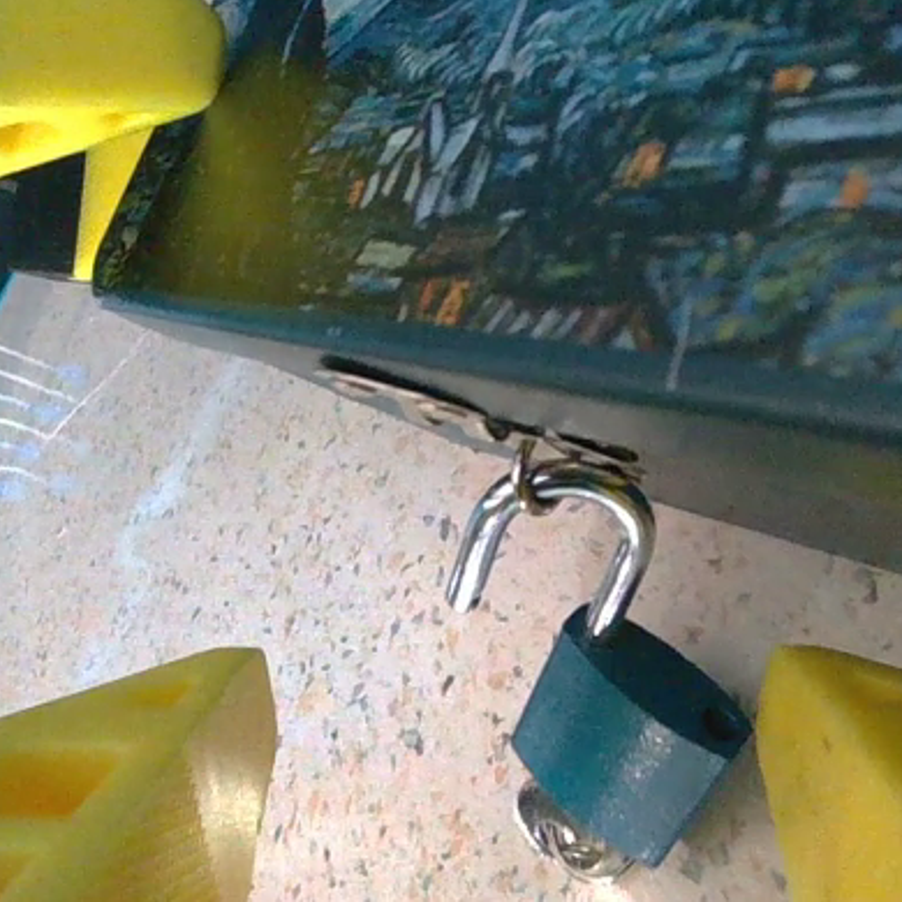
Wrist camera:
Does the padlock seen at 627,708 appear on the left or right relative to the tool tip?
Right
